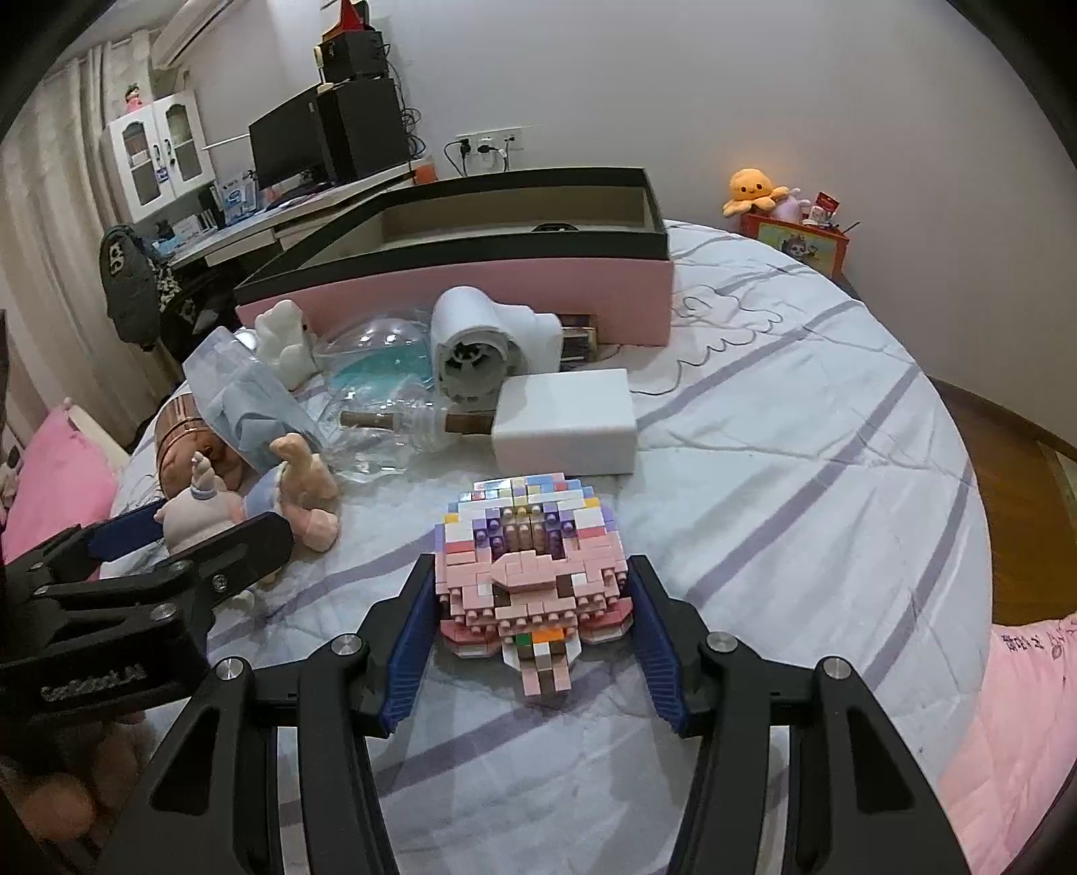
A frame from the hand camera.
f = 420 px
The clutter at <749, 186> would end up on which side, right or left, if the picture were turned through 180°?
left
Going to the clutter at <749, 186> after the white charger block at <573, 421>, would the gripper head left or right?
right
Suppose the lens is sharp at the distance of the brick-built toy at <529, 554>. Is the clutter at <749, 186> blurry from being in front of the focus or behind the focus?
behind the focus
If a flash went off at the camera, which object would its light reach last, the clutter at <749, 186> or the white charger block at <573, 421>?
the clutter
